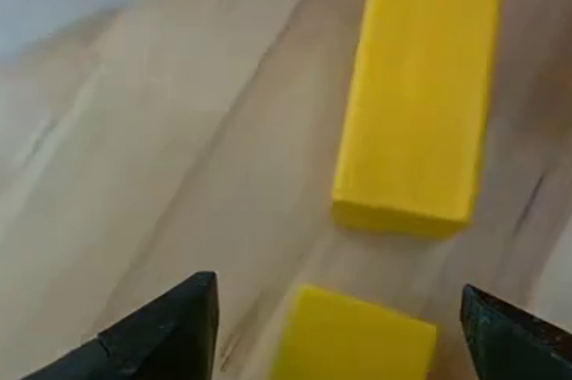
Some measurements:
what's the forward distance to the longer yellow plastic bar from the fingertips along the approach axis
(in centimetres) Say it as you would aloud. Two centimetres
How far should you strafe to line up with the longer yellow plastic bar? (in centimetres) Say it as you would aloud. Two centimetres right
Find the gripper-frame vertical offset from the pointing axis to the longer yellow plastic bar. (in centimetres) Say it as you would aloud. Four centimetres up
Up or down relative to the camera picture to get the arm pointing at the small yellow plastic cube? Down
